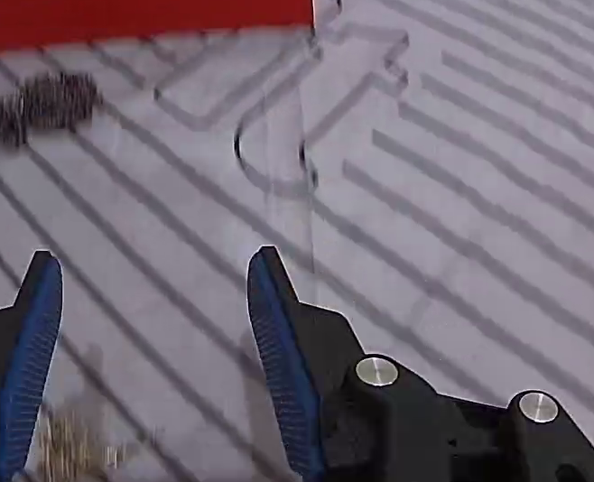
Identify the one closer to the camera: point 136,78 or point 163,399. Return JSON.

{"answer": "point 163,399"}

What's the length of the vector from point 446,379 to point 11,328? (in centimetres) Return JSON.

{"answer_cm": 12.3}

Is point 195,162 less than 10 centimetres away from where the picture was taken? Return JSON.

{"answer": false}

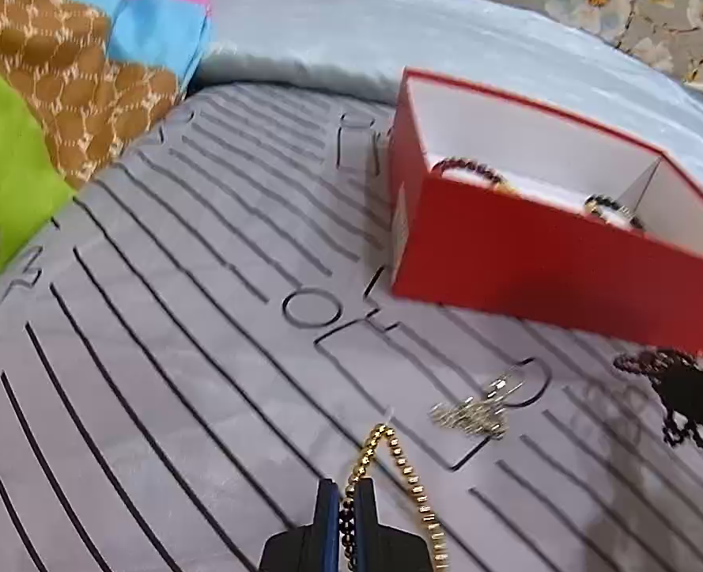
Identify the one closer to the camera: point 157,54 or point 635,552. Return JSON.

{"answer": "point 635,552"}

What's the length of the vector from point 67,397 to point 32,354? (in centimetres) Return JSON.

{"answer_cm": 2.9}

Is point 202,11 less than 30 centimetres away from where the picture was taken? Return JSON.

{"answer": false}

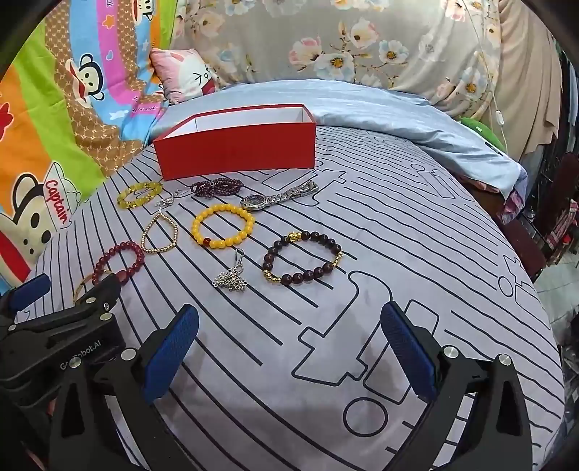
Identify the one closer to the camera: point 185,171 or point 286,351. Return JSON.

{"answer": "point 286,351"}

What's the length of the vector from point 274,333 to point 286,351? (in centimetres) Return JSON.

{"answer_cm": 1.5}

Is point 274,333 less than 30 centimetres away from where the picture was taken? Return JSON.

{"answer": true}

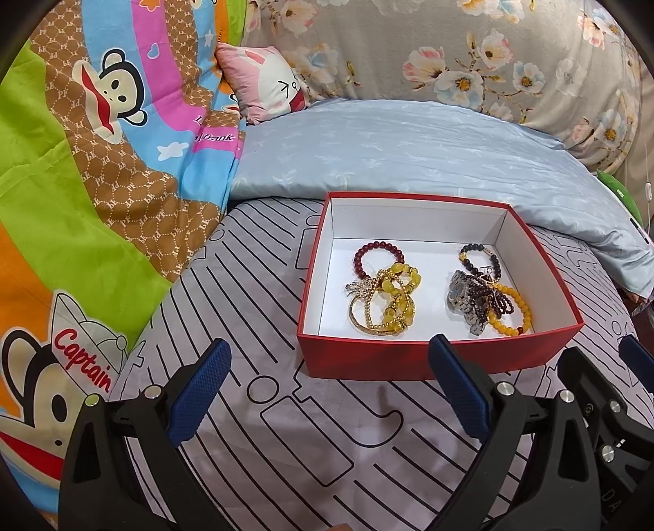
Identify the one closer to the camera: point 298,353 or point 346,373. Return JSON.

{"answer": "point 346,373"}

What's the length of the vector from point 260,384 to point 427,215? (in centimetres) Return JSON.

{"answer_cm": 24.7}

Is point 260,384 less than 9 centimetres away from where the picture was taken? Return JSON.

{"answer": false}

